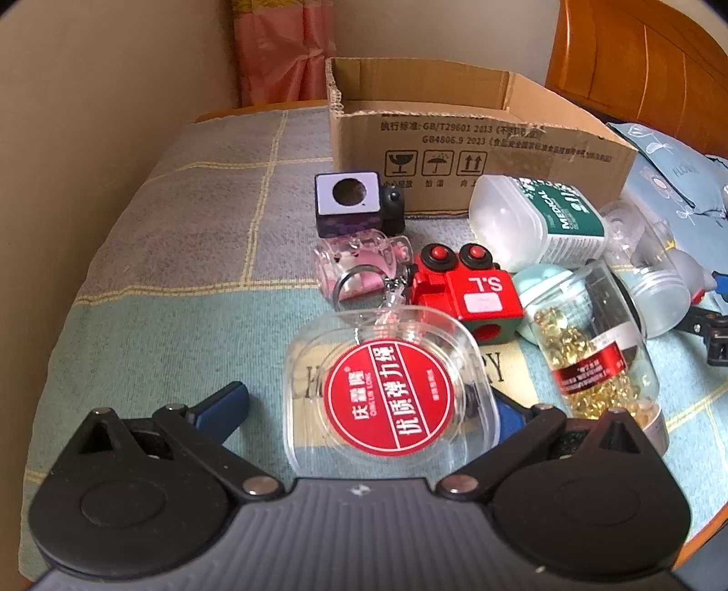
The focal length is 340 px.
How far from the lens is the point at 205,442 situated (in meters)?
0.074

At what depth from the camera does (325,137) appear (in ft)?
1.035

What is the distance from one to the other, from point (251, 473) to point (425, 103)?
1.455ft

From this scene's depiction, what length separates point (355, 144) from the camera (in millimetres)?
181

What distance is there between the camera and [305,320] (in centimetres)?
17.7

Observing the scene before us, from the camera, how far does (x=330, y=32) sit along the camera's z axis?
0.626m

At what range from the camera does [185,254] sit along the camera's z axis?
0.674 ft

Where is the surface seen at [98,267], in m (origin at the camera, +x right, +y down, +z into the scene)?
(-0.196, -0.028, 0.196)

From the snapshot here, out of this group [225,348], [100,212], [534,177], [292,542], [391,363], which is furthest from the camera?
[100,212]

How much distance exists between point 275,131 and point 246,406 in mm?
306

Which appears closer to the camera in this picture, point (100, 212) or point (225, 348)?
point (225, 348)

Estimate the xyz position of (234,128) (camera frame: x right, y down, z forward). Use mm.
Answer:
(-146, -206, 336)

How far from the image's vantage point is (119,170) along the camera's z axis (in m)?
0.300

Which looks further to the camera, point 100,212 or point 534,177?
point 100,212

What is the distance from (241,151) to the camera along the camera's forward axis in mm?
296

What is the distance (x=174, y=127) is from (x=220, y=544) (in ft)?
1.835

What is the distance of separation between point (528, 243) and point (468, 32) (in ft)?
3.428

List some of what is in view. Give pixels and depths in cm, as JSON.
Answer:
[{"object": "pink curtain", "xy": [282, 50], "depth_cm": 57.6}, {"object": "red toy train", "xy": [469, 287], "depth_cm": 15.6}, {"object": "white medical bottle", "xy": [537, 223], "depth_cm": 16.9}, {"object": "purple cube", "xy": [348, 205], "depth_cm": 17.6}, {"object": "pink keychain", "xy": [360, 268], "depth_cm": 16.5}, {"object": "round red label", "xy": [389, 391], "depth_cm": 12.3}]
